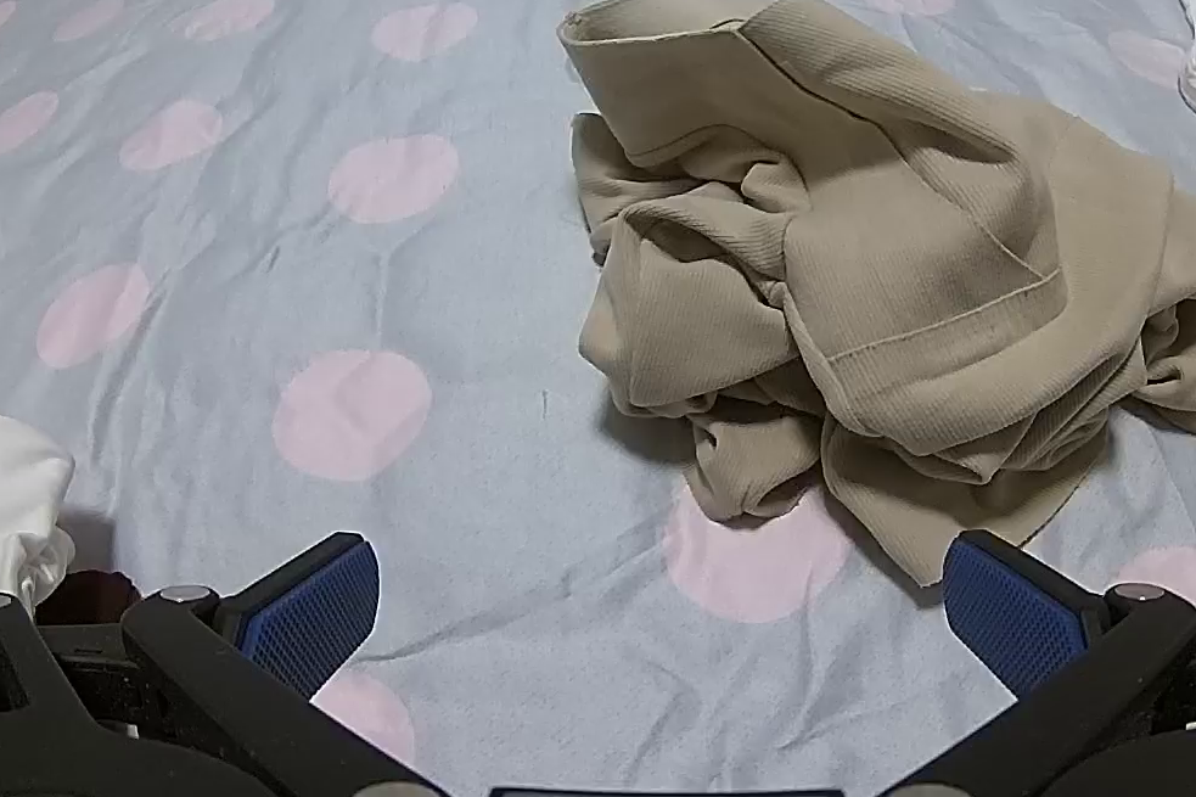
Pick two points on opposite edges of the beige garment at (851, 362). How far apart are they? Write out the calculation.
Physical span ≈ 16.3 cm
Edge pixels: (785, 509), (975, 90)
Apparent span = √((975 − 785)² + (509 − 90)²) = 460 px
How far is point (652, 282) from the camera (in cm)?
30.0
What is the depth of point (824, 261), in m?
0.286
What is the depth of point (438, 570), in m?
0.310
